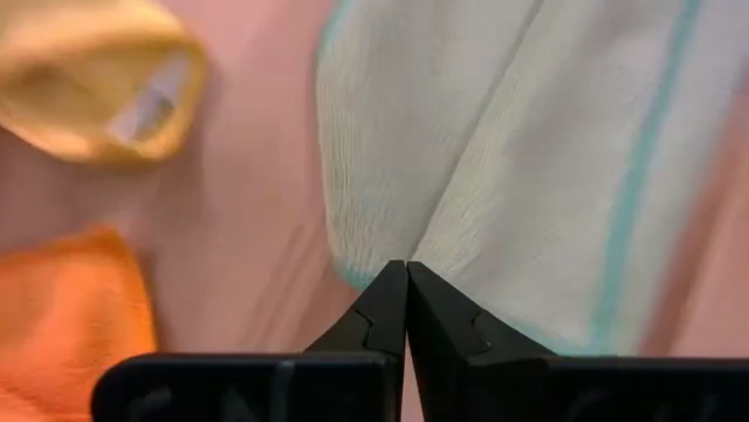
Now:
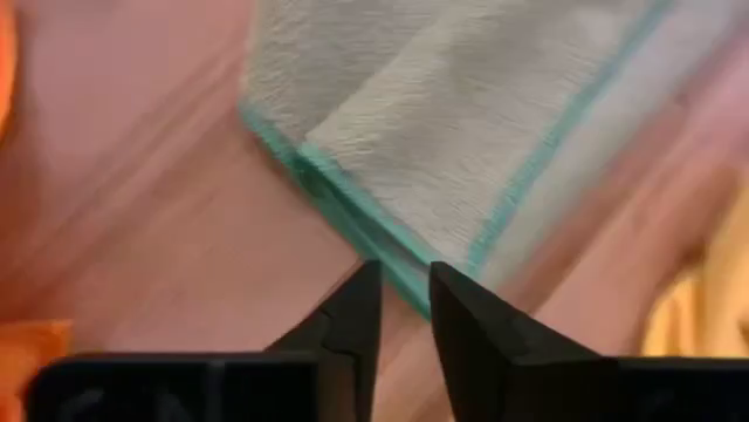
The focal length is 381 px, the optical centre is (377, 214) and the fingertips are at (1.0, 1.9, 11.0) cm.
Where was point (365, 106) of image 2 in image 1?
[451, 228]
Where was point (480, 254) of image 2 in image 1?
[603, 328]
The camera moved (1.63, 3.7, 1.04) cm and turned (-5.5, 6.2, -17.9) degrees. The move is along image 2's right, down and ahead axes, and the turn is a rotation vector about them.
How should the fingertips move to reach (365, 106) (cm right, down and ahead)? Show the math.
Same point in image 1: (451, 228)
Lens distortion: small
With the camera's turn undone = (451, 228) rotated by (5.5, -6.2, 17.9) degrees = (407, 207)
Parallax in y = 207 - 106 = 101 px
Pixels from centre = 207 - 214 = -7 px
Depth = (focal length · move down - pixels from centre · move ahead) / parallax = (381 · 3.7 - (-7) · 1.04) / 101 = (1409.7 - (-7.28)) / 101 = 1416.98 / 101 = 14.0 cm
Right of the camera = (x - centre x) · depth / focal length = (365 - 377) · 14.0 / 381 = -0.4 cm
Down from the camera = (y - centre y) · depth / focal length = (106 - 214) · 14.0 / 381 = -4.0 cm
From the fingertips = (right, down, depth) - fingertips = (-0.4, -4.0, 14.0) - (1.0, 1.9, 11.0) = (-1.4, -5.9, 3.0) cm
If I closed now, would that point be between the fingertips? no
